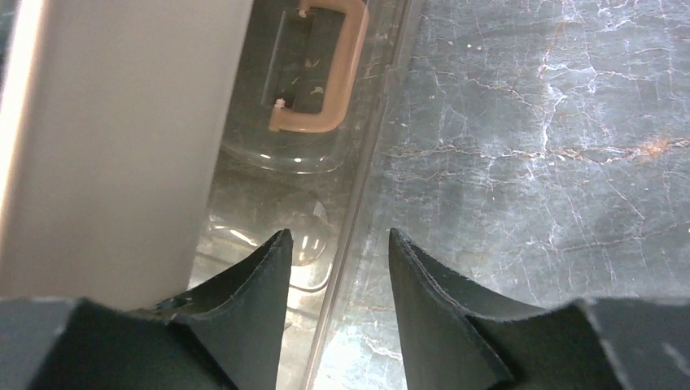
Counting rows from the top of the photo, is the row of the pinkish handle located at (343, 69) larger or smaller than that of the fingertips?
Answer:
smaller
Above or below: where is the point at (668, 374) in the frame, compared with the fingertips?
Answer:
below
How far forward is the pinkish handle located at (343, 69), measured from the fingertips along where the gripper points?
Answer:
17.1cm
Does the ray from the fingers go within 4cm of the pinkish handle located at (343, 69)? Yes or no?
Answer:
yes
